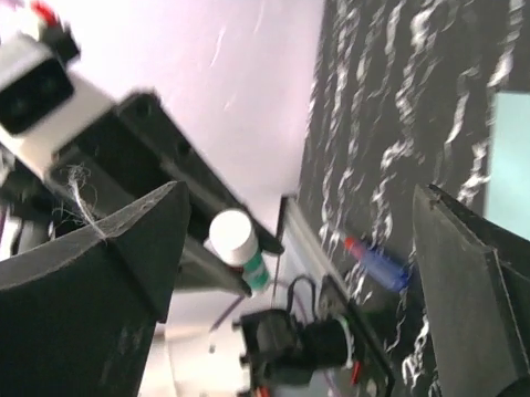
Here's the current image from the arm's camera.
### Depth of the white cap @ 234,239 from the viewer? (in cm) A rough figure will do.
Approx. 23 centimetres

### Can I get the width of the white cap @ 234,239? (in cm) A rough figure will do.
Approx. 2 centimetres

